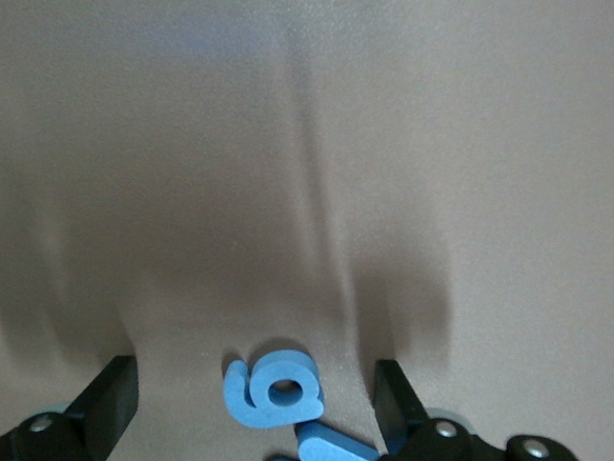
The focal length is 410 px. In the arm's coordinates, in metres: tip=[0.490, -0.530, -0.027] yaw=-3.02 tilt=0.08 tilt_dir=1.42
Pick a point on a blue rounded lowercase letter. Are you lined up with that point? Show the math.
Blue rounded lowercase letter: pixel (274, 389)
Spot straight below the gripper: (257, 379)
Error right in the picture ~ 0.008 m
Error up in the picture ~ 0.007 m (measured parallel to the ground, though from here the point appears below the landing spot)
Picture right, in the arm's axes = (cos(yaw), sin(yaw)) = (cos(-3.02), sin(-3.02)) = (-0.993, -0.121)
Picture up, in the arm's axes = (-sin(yaw), cos(yaw)) = (0.121, -0.993)
Move = error right * picture right + error up * picture up = 0.008 * (-0.993, -0.121) + 0.007 * (0.121, -0.993) = (-0.007, -0.008) m
Target = tip + move = (0.490, -0.530) + (-0.007, -0.008) = (0.483, -0.538) m
Distance to move = sqrt((-0.007)**2 + (-0.008)**2) = 0.011 m
Lined up (within 0.02 m)? 0.011 < 0.02, so yes
